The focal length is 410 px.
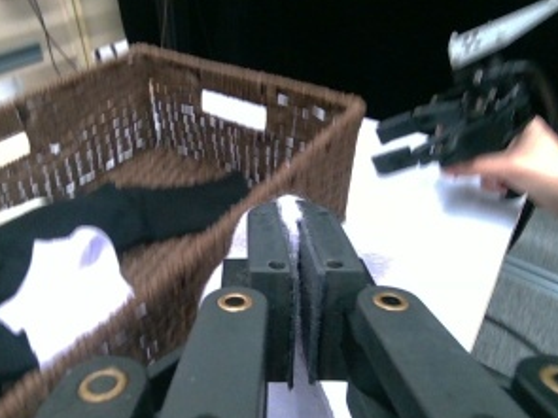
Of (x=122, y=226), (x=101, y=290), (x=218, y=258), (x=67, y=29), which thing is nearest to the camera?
(x=218, y=258)

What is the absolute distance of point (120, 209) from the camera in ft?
1.181

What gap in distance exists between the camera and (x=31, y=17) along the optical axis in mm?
1348

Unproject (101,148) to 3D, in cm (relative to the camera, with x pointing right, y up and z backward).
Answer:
(-19.2, 6.5, -42.8)

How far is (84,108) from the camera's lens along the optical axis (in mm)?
397

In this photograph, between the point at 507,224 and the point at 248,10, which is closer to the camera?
the point at 507,224

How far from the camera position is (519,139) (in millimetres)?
379

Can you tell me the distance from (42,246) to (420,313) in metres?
0.326

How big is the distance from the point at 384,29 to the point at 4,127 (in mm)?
1104

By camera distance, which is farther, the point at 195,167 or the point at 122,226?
the point at 195,167

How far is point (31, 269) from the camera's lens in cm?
30.6

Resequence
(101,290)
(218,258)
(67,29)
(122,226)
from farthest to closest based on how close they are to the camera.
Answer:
(67,29), (122,226), (101,290), (218,258)

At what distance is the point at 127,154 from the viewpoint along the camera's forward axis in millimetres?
460

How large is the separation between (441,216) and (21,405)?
387mm

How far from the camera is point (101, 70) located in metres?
0.401

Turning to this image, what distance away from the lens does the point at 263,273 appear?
78 mm

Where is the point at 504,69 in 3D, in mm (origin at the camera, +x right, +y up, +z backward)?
(185, 116, -357)

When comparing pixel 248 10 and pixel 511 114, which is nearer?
pixel 511 114

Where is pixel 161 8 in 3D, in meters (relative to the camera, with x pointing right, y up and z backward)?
(-0.421, 0.718, -1.441)

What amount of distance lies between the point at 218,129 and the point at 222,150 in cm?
2.4

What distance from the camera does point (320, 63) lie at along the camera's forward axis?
1.386 m

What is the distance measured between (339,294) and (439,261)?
0.323 meters

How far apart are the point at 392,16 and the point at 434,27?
4.75 inches
